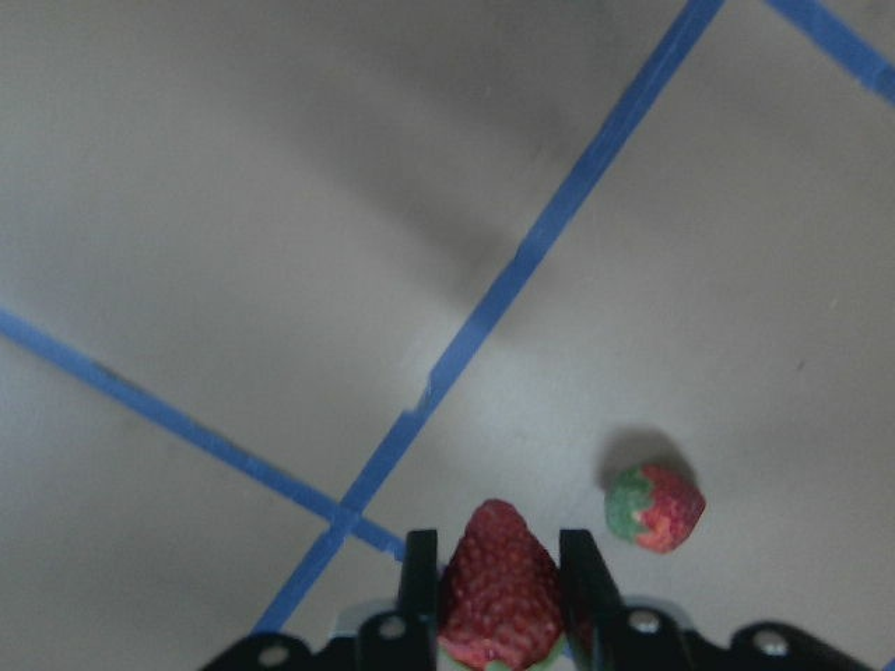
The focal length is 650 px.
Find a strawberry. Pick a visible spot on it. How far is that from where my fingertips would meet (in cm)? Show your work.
Where the fingertips would meet: pixel (499, 571), depth ≈ 16.0 cm
Strawberry: pixel (653, 509), depth ≈ 22.8 cm
Forward = object depth − fingertip depth = 22.8 − 16.0 = 6.8 cm
Right of the fingertips ≈ 6.0 cm
Down from the fingertips ≈ 0.3 cm
Distance = √(forward² + right² + down²) = √(6.8² + 6.0² + 0.3²) = 9.1 cm
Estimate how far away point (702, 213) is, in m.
0.23
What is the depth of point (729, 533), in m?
0.26
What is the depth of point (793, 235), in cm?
22.8
